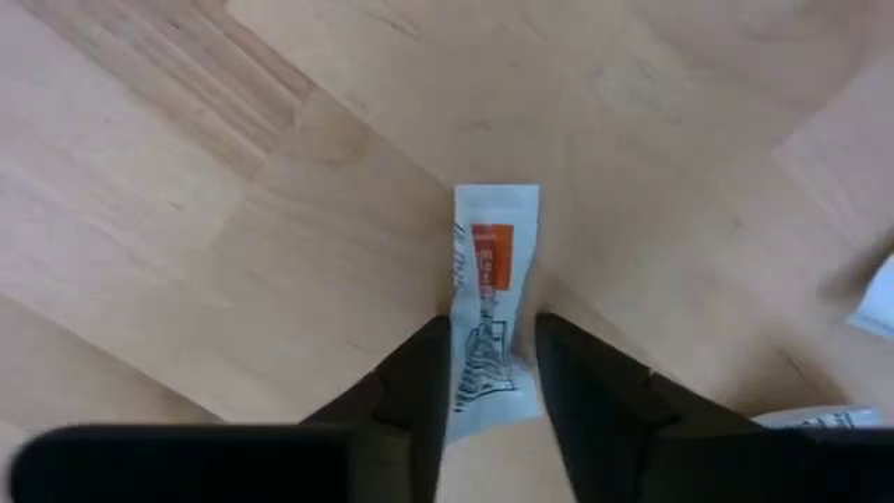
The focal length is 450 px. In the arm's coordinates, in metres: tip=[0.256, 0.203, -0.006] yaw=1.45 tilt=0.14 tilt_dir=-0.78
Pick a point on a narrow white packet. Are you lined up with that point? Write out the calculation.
Narrow white packet: pixel (497, 266)
Where the gripper would land: (492, 330)
Gap right in the image ≈ 0.001 m
Gap up in the image ≈ 0.020 m
Image right, in the arm's axes = (cos(yaw), sin(yaw)) = (cos(1.45), sin(1.45)) = (0.121, 0.993)
Image up, in the arm's axes = (-sin(yaw), cos(yaw)) = (-0.993, 0.121)
Move = gap right × image right + gap up × image up = 0.001 × (0.121, 0.993) + 0.020 × (-0.993, 0.121) = (-0.020, 0.003) m
New position = tip + move = (0.256, 0.203) + (-0.020, 0.003) = (0.236, 0.206) m
Distance to move = √((-0.020)² + 0.003²) = 0.02022 m
Lined up (within 0.02 m)? 0.02022 ≥ 0.02, so no
